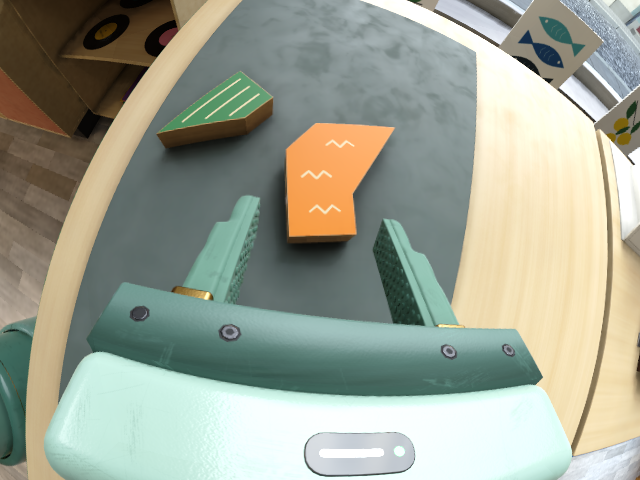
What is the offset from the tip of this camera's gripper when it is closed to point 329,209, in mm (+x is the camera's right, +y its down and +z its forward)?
(6, -12, 38)

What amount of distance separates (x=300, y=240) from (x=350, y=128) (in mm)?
88

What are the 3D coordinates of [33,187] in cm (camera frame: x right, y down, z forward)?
(-131.8, -24.2, 90.6)

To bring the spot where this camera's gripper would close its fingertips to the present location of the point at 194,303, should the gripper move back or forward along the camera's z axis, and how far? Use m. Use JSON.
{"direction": "back", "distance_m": 0.091}

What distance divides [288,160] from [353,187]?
4.7cm

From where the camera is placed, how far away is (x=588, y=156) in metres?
0.30

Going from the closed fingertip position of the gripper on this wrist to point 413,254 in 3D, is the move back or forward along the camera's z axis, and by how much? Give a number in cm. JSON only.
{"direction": "back", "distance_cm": 2.9}

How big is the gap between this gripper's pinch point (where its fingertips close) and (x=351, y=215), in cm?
4.5

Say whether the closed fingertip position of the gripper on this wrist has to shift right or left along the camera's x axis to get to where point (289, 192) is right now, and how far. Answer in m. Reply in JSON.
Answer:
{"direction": "left", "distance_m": 0.019}

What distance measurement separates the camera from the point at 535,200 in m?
0.26

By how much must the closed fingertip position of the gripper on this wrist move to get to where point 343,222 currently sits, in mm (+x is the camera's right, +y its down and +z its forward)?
(15, -3, 37)

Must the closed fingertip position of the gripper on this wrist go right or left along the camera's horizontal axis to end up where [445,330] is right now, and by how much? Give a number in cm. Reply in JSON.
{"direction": "right", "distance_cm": 3.3}

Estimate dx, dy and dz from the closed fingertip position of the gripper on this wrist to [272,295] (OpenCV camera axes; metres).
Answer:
(-0.032, 0.045, 0.045)

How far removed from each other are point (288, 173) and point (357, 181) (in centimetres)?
4.6

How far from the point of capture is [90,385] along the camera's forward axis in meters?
0.04

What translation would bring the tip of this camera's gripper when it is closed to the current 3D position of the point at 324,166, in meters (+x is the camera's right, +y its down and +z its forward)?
(0.003, -0.041, 0.043)

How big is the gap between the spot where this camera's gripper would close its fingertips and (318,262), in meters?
0.06

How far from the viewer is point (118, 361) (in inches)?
1.73

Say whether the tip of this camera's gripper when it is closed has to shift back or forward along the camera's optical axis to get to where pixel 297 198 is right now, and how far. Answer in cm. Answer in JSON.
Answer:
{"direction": "forward", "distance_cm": 3.6}

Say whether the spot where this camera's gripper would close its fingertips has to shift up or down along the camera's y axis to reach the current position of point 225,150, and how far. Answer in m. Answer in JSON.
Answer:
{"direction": "up", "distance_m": 0.060}
